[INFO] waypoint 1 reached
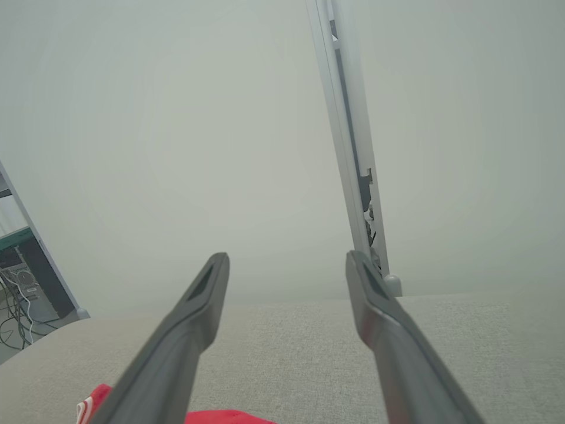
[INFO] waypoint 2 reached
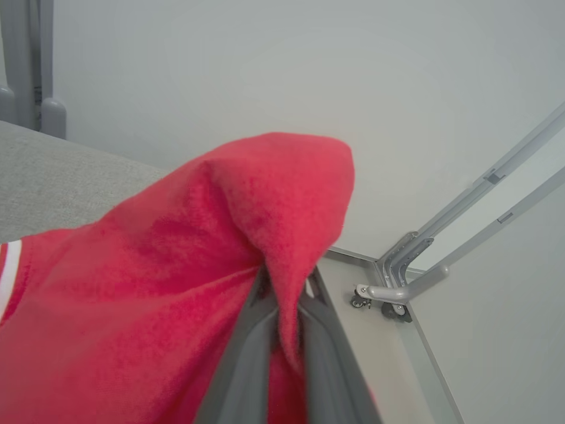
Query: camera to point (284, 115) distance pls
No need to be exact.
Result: ~61 centimetres
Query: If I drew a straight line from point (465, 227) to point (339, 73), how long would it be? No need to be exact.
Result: ~55 centimetres
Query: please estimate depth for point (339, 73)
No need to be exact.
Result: ~57 centimetres
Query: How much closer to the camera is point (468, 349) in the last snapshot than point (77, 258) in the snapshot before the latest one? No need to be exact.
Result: 30 centimetres
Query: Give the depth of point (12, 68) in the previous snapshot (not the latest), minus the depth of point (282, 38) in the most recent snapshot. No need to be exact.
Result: 26 centimetres
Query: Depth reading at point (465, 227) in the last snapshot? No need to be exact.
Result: ~80 centimetres
